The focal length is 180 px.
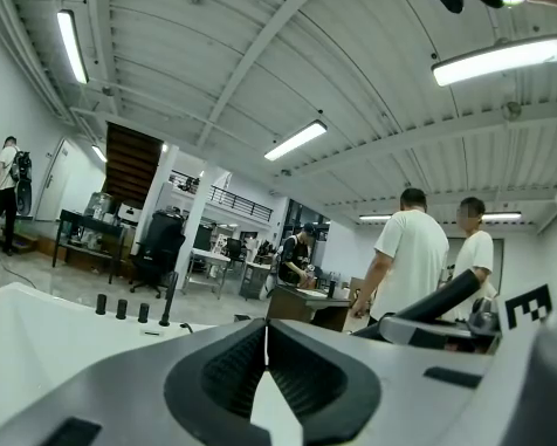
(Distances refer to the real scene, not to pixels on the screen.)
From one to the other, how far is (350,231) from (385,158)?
360.1 cm

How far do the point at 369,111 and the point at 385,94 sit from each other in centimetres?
31.4

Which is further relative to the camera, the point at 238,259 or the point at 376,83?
the point at 238,259

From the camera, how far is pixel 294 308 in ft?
4.945

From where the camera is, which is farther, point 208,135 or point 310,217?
point 310,217

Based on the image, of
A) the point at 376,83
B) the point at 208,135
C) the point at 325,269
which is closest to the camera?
the point at 376,83

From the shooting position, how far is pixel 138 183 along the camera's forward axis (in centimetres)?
370.2

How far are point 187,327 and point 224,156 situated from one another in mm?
3458

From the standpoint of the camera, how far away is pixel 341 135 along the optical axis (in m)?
2.405

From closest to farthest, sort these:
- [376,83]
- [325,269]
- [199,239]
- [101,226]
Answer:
1. [376,83]
2. [101,226]
3. [199,239]
4. [325,269]

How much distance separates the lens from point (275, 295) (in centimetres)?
175.1

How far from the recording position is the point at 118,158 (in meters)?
3.063

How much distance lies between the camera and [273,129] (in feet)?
8.649

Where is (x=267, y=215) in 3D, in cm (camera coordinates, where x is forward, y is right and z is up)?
(634.0, -39.6, 25.5)

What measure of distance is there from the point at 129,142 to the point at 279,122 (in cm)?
323.4

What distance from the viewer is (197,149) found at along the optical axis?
3.153 meters

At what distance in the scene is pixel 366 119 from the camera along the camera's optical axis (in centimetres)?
199.2

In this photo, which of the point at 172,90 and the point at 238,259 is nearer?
the point at 172,90

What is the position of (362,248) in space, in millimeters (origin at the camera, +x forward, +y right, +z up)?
(5544, 2756, -822)

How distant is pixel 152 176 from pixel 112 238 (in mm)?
1991

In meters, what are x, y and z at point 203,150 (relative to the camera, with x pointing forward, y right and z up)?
(3.219, -1.476, 1.466)

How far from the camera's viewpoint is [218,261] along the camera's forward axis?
3.224m

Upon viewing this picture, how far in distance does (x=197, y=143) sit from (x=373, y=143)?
3.039 m
